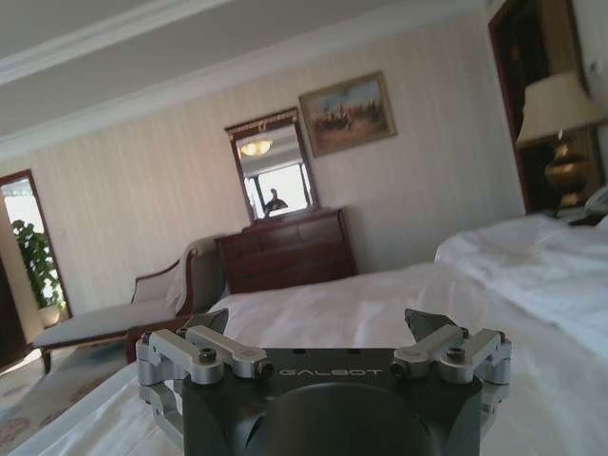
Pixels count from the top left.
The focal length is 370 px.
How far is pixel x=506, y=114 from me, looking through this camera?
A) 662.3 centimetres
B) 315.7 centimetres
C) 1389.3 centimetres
B
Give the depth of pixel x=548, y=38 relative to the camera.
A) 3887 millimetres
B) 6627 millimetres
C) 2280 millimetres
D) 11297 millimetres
C
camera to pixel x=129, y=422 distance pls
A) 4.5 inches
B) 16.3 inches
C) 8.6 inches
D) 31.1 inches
D
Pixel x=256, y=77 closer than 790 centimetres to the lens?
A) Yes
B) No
A
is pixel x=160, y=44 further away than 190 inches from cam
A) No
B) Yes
A
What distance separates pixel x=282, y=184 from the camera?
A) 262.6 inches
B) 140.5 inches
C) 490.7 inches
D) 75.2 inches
B
